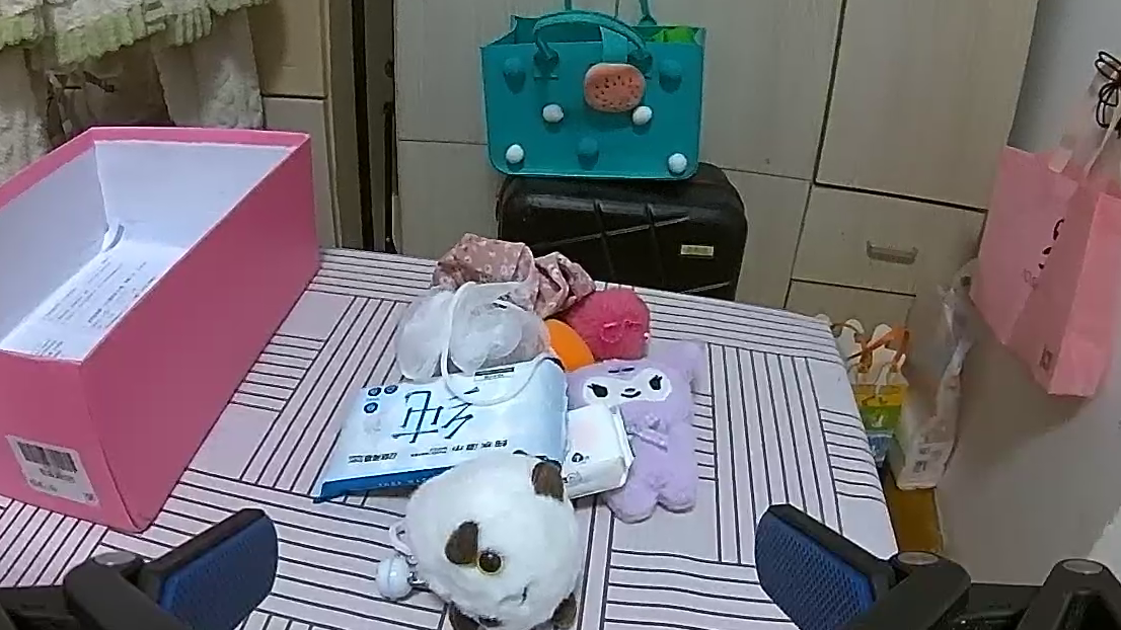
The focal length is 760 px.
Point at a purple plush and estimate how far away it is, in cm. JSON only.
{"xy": [650, 435], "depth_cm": 37.5}
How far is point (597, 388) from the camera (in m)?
0.406
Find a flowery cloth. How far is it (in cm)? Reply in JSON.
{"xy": [508, 261], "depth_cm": 45.2}
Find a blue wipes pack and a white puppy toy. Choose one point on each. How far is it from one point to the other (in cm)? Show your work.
Blue wipes pack: at (447, 435), depth ≈ 36.7 cm
White puppy toy: at (497, 544), depth ≈ 27.2 cm
Difference across the image ≈ 3.9 cm
Depth difference = 36.7 − 27.2 = 9.5 cm
Total distance = √(difference across the image² + depth difference²) = √(3.9² + 9.5²) = 10.3 cm
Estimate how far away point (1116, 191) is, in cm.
66.7
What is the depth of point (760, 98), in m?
1.090
